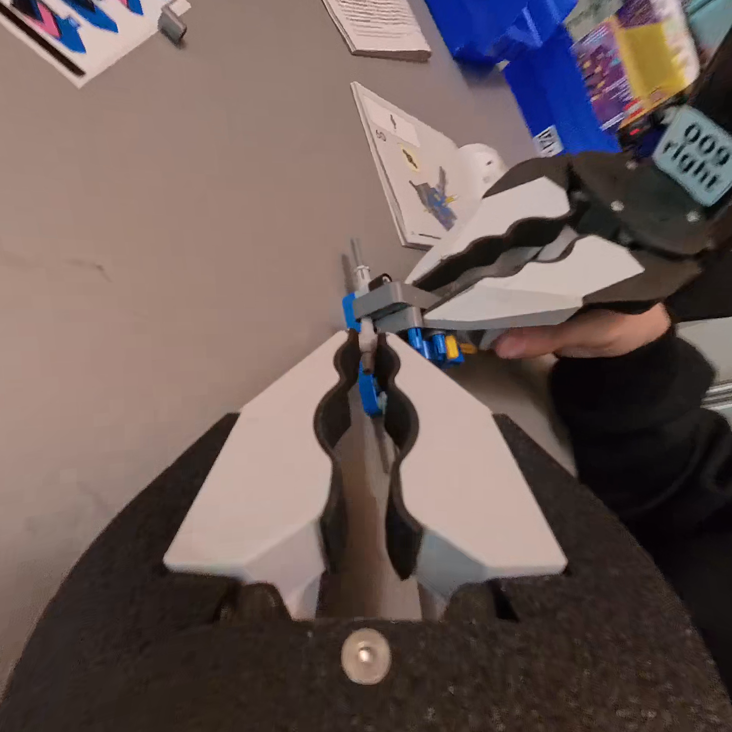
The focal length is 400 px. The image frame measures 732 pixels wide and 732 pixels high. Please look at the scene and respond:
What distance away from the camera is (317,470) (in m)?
0.081

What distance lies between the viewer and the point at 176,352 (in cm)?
12.2

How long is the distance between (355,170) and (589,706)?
0.233 m

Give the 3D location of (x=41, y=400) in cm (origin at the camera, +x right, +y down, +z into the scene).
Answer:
(-7.6, 0.8, 9.5)

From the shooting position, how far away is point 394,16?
1.019 ft

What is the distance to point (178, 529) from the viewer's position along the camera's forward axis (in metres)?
0.069

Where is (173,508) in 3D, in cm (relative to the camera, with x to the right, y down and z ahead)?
(-3.5, 2.6, 7.3)

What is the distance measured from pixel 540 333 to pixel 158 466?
168 mm

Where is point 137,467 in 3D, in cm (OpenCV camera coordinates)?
(-5.9, 2.7, 10.5)

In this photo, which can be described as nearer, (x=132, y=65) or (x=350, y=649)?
(x=350, y=649)

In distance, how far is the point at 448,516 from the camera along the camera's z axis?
71mm

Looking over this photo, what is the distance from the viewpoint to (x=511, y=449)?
86mm

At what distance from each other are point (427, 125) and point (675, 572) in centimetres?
36.9

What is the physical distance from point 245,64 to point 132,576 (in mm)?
208

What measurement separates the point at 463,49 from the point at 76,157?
424 millimetres

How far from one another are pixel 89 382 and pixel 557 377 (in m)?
0.316

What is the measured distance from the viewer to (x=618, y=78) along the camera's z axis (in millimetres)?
597

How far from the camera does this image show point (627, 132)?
713 millimetres

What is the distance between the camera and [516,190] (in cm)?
18.7
